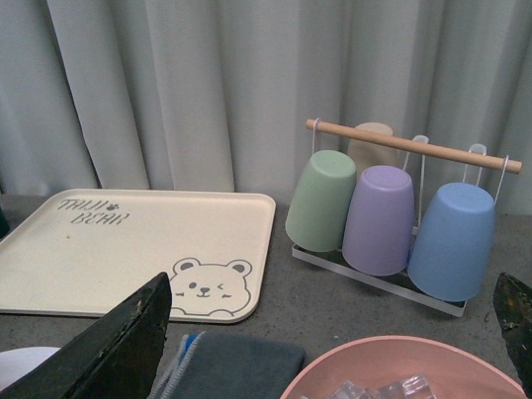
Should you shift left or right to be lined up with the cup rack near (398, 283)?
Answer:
Right.
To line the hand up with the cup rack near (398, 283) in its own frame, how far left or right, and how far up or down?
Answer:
Right: 0.119 metres; down: 0.262 metres.
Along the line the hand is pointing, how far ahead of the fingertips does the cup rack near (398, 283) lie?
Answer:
0.282 metres.
